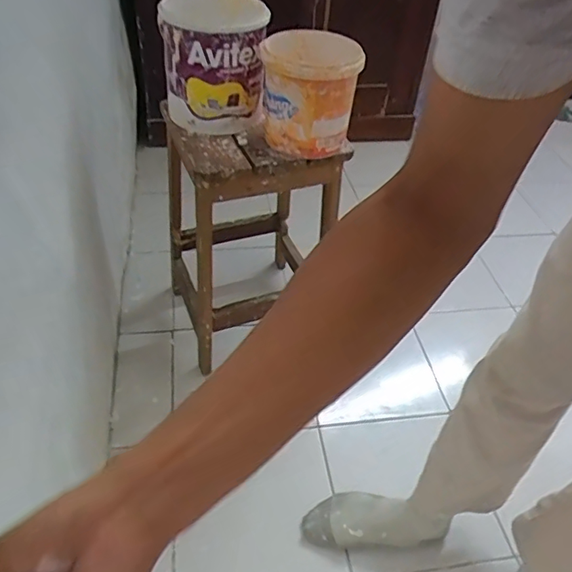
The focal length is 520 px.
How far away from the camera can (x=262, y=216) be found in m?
1.32

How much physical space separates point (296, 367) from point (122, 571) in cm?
14.6

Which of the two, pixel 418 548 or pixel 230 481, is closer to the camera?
pixel 230 481

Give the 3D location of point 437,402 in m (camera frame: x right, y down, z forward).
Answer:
(0.321, 0.246, 1.104)

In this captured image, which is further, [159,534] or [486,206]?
[486,206]

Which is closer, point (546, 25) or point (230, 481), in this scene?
point (546, 25)

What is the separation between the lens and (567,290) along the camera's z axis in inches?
21.71

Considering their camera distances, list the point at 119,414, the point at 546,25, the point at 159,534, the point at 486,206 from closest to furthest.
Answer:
the point at 546,25, the point at 159,534, the point at 486,206, the point at 119,414

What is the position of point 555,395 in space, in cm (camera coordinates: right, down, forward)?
(31.6, 12.9, 61.1)

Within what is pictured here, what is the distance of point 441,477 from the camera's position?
0.78 meters

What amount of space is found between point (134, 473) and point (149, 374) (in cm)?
87.1

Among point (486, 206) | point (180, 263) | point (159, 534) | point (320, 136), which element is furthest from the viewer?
point (180, 263)

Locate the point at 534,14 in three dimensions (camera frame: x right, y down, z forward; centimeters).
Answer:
(10.8, -11.8, 22.6)

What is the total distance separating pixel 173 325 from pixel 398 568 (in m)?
0.70

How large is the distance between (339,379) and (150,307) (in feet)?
3.33

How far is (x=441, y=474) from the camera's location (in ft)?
2.54

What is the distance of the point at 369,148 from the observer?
2014 mm

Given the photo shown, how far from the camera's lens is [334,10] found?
1.64m

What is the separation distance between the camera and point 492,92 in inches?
9.92

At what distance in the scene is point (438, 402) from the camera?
3.623ft

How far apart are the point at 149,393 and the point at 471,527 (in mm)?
677

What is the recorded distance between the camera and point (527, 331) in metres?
0.59

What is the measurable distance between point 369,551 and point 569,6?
2.977 feet
